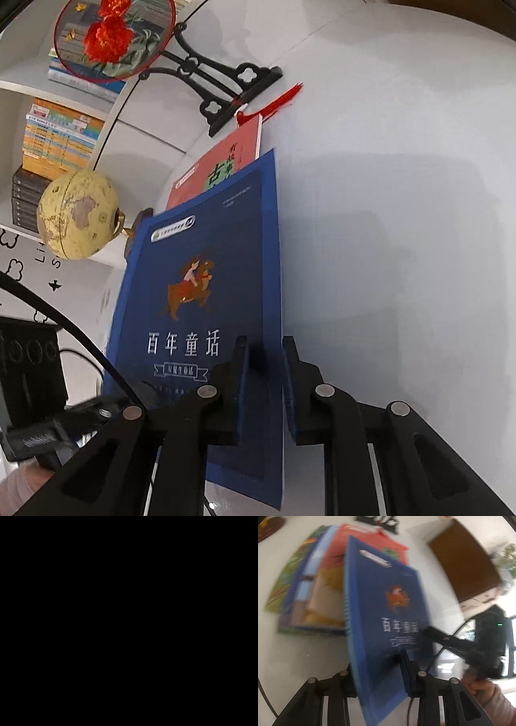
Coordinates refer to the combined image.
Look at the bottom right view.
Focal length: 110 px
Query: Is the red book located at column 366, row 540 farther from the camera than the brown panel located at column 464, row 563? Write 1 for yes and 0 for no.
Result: 0
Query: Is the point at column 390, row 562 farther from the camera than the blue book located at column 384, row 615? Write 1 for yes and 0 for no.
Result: 1
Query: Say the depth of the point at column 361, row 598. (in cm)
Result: Close to 10.9 cm.
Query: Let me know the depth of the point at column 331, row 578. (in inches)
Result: I'd say 4.6 in.
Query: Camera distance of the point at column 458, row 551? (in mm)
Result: I'd say 346 mm.
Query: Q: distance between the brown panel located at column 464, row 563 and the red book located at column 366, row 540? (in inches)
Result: Roughly 16.8 in.
